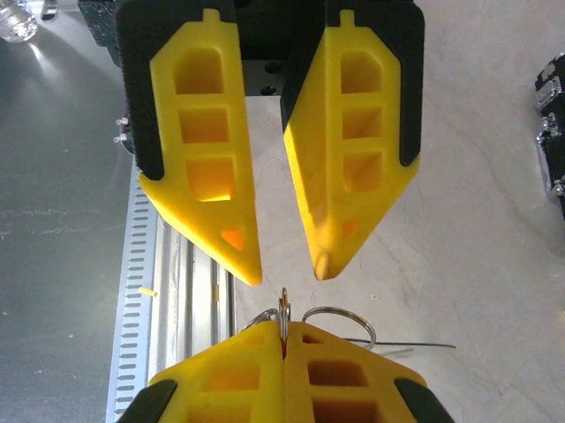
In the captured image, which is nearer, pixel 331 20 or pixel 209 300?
pixel 331 20

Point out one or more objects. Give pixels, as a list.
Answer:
- keyring (283, 306)

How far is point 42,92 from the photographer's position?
20.65 inches

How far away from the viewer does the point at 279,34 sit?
11.1 cm

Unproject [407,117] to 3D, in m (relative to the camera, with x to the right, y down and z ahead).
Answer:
(0.033, -0.024, 0.088)

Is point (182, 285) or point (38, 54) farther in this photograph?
point (38, 54)

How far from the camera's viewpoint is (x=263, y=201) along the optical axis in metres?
0.453

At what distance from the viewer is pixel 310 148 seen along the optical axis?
10.4 centimetres

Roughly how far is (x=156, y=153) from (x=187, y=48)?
0.080ft

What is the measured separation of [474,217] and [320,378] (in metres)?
0.442

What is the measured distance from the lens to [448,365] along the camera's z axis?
37.7 cm

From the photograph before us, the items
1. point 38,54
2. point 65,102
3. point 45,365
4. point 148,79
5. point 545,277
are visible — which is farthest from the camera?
point 38,54

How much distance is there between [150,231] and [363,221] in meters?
0.396

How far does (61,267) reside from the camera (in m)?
0.422

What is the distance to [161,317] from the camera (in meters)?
0.399

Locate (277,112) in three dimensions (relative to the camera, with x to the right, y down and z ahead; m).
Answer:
(-0.001, -0.147, 0.506)

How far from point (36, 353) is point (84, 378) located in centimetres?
6.4

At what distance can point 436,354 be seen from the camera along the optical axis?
15.01 inches
